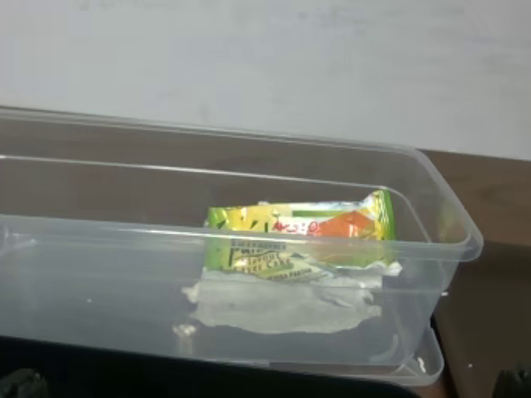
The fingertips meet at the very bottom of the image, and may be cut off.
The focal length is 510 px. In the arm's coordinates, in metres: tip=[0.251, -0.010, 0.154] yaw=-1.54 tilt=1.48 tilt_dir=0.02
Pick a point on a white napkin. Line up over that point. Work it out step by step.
White napkin: at (282, 302)
Spot straight below the gripper: below the picture
Offset right in the picture ≈ 0.021 m
Offset up in the picture ≈ 0.144 m
Picture right, in the arm's axes = (cos(yaw), sin(yaw)) = (cos(-1.54), sin(-1.54)) = (0.031, -1.000)
Picture up, in the arm's axes = (-sin(yaw), cos(yaw)) = (1.000, 0.031)
Move = offset right × picture right + offset up × picture up = 0.021 × (0.031, -1.000) + 0.144 × (1.000, 0.031) = (0.145, -0.017) m
Target = tip + move = (0.251, -0.010) + (0.145, -0.017) = (0.396, -0.027) m
Length of the move = √(0.145² + (-0.017)²) = 0.146 m
Lined up to begin with (within 0.02 m)? 0.146 ≥ 0.02, so no
